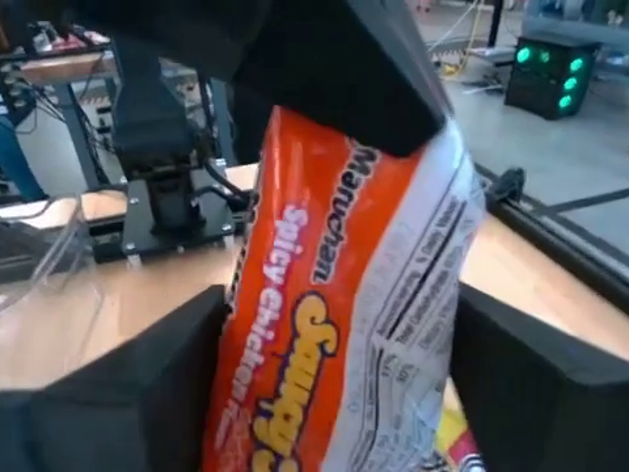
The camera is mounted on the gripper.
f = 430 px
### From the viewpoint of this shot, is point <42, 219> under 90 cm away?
Yes.

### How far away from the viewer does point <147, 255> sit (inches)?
17.9 in.

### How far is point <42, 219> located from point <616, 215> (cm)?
230.4 cm.

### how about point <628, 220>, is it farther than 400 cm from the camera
No.

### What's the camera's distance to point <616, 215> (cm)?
203.4 cm.

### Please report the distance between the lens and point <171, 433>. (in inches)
2.7 in.

